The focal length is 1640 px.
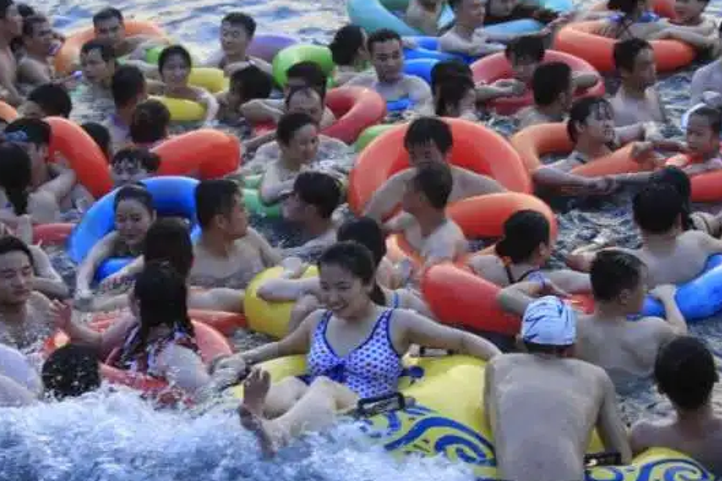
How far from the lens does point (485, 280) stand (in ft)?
27.5

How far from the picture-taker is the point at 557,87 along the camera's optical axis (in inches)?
433

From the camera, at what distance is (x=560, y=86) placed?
11002 mm

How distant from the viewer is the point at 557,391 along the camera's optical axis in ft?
22.0

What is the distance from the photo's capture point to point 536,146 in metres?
10.5

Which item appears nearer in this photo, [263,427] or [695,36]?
[263,427]

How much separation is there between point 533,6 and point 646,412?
6425mm

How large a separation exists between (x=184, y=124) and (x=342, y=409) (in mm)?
4918

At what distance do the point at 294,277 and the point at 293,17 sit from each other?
21.5 ft

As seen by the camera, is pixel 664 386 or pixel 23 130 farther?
pixel 23 130

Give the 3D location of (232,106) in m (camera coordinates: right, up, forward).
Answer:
(-0.93, 0.96, 11.80)

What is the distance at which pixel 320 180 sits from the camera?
30.2 feet

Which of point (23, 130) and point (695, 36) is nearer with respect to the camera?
point (23, 130)

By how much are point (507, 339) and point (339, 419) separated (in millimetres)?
1615

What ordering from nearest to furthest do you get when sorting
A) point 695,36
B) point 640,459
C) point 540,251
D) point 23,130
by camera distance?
1. point 640,459
2. point 540,251
3. point 23,130
4. point 695,36

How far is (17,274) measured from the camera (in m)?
8.07

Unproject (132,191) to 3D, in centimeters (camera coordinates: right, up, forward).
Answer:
(-128, 27, 918)

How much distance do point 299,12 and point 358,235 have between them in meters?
7.07

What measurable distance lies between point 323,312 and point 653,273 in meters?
1.90

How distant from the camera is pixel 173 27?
1456cm

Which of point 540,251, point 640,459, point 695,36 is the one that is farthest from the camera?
point 695,36

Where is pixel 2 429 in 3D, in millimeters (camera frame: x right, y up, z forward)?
(-1591, -839, 7278)

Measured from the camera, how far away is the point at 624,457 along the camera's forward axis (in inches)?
268
